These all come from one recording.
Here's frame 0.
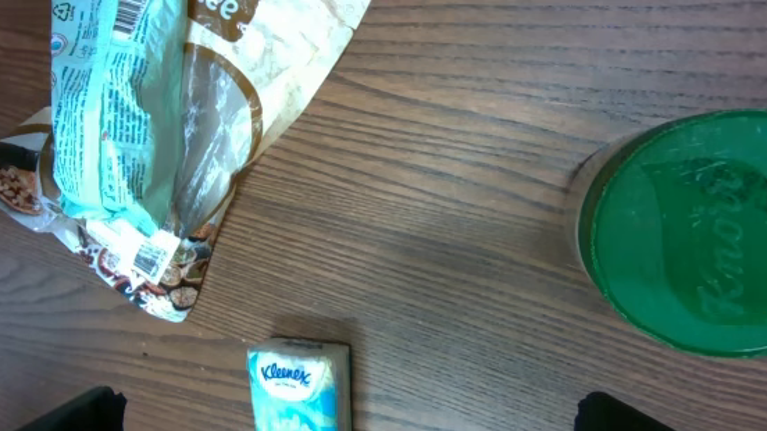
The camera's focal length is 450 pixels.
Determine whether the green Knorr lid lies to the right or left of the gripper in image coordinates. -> right
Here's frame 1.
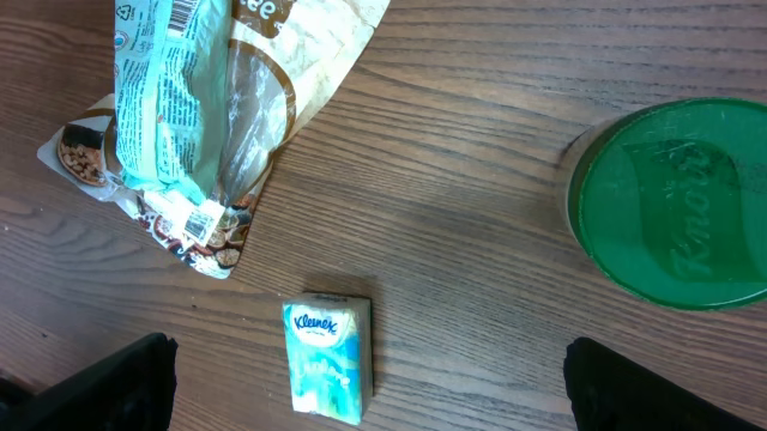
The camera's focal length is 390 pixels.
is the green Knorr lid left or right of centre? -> right
